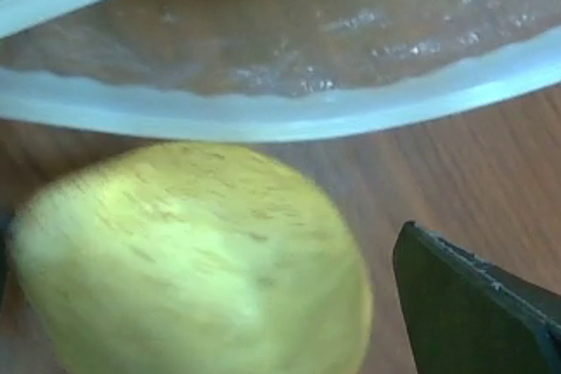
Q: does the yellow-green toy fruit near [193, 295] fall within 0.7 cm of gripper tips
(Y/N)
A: N
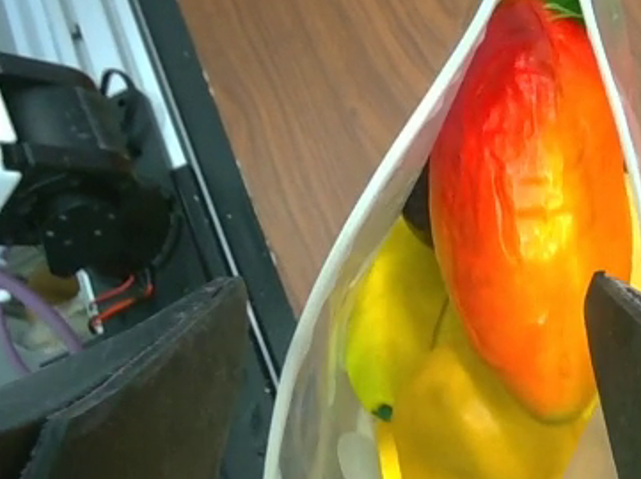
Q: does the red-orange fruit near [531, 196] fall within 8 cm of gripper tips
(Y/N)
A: Y
